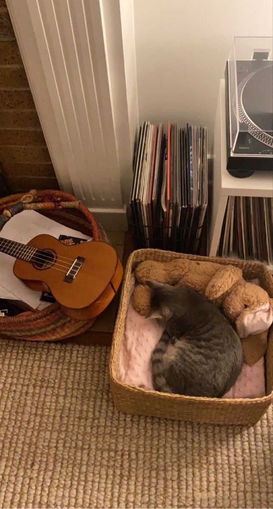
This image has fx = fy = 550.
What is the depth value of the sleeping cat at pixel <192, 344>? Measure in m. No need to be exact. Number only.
1.2
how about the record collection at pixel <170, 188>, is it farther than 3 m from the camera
No.
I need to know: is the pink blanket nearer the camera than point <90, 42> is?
No.
